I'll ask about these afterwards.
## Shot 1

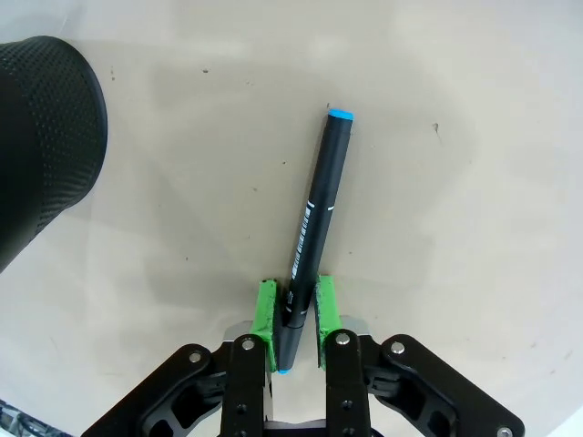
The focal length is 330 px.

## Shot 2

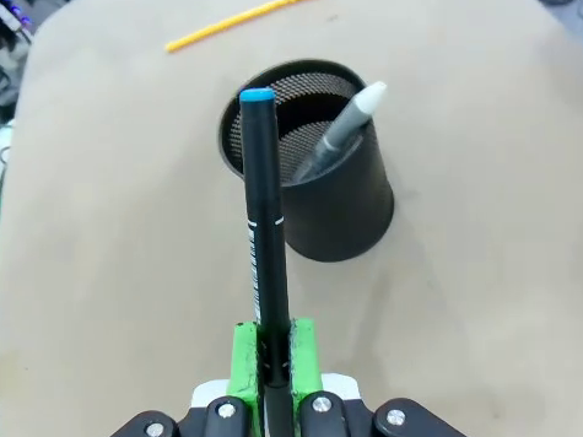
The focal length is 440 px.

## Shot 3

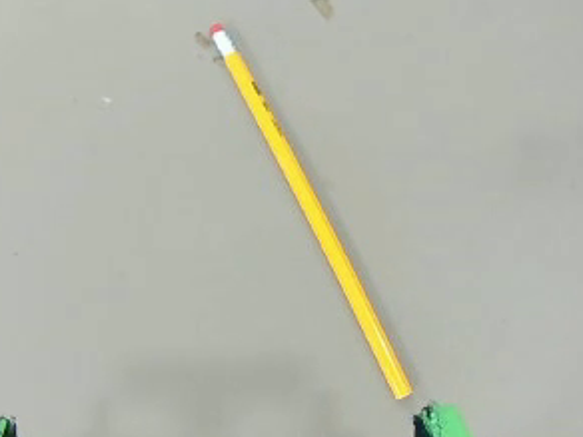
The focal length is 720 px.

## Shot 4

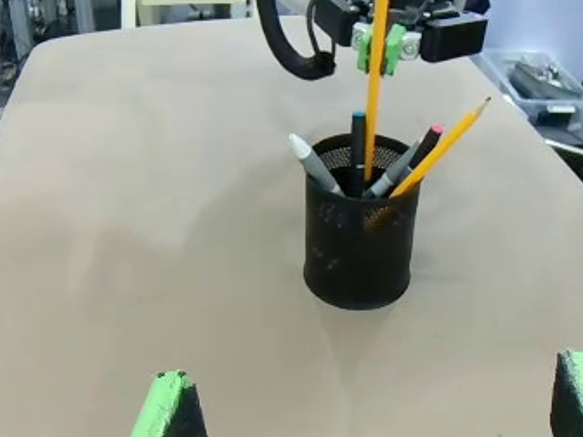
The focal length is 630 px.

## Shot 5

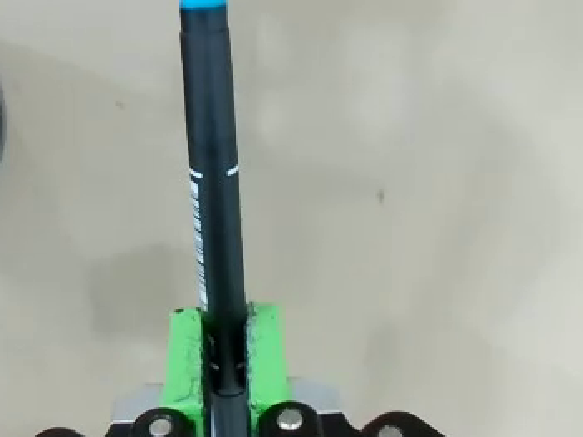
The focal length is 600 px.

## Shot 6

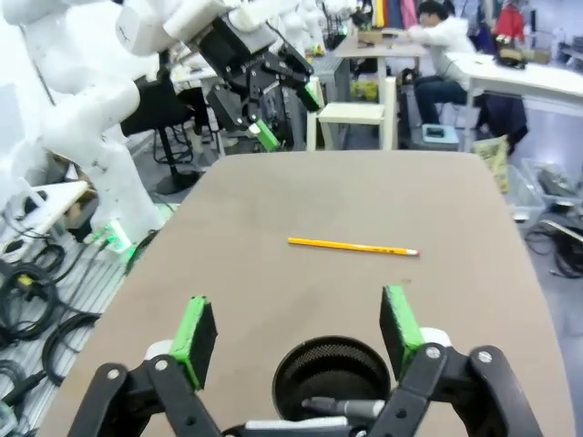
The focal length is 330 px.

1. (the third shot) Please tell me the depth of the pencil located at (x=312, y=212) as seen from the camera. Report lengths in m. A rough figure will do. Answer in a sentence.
The scene depth at the pencil located at (x=312, y=212) is 0.31 m.
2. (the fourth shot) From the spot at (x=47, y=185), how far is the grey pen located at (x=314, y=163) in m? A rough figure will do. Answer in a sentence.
The direct distance between the spot at (x=47, y=185) and the grey pen located at (x=314, y=163) works out to 0.30 m.
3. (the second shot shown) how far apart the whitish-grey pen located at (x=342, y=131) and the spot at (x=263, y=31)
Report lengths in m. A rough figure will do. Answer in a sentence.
From the whitish-grey pen located at (x=342, y=131) to the spot at (x=263, y=31) it is 0.25 m.
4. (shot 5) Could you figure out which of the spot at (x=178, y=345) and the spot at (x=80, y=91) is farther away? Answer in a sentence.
Checking the spot at (x=178, y=345) against the spot at (x=80, y=91), the farther from the camera turns out to be the spot at (x=80, y=91).
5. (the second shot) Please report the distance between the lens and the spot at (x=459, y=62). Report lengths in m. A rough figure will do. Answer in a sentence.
From the lens, the spot at (x=459, y=62) is about 0.33 m away.
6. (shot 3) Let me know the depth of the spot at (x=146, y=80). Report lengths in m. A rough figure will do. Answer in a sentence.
From the lens, the spot at (x=146, y=80) is about 0.33 m away.
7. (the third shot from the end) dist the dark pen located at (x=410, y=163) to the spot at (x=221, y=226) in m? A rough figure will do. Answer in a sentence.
The estimated distance from the spot at (x=221, y=226) to the dark pen located at (x=410, y=163) is 0.18 m.
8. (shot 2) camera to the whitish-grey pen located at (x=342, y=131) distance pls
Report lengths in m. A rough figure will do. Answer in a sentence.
The estimated depth of the whitish-grey pen located at (x=342, y=131) from the camera is 0.21 m.
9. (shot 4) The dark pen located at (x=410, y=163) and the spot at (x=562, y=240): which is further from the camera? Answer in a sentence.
Of the dark pen located at (x=410, y=163) and the spot at (x=562, y=240), the more distant from the viewpoint is the spot at (x=562, y=240).
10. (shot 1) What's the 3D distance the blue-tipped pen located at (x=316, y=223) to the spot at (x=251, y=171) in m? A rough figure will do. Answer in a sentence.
Measured in 3D, the distance from the blue-tipped pen located at (x=316, y=223) to the spot at (x=251, y=171) is 0.03 m.
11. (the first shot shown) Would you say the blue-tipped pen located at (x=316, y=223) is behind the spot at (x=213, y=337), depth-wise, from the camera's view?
No.
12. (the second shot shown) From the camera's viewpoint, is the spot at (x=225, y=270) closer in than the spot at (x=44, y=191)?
Yes.
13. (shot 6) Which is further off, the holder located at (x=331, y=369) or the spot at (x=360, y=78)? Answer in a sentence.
For the holder located at (x=331, y=369) versus the spot at (x=360, y=78), the deeper object is the spot at (x=360, y=78).
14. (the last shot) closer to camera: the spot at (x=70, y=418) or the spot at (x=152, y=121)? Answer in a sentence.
The spot at (x=70, y=418) and the spot at (x=152, y=121) differ in depth, and the closer of them is the spot at (x=70, y=418).
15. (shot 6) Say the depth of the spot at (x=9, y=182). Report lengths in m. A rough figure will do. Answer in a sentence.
In camera coordinates, the spot at (x=9, y=182) has a depth of 0.72 m.
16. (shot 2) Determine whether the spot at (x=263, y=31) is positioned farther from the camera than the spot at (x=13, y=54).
No.
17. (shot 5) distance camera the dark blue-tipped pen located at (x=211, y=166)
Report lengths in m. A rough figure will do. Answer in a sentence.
The distance between the lens and the dark blue-tipped pen located at (x=211, y=166) is 0.13 m.
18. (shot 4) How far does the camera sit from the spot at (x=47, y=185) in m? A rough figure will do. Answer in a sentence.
From the lens, the spot at (x=47, y=185) is about 0.57 m away.
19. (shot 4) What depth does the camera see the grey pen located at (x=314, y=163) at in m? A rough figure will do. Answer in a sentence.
The estimated depth of the grey pen located at (x=314, y=163) from the camera is 0.40 m.
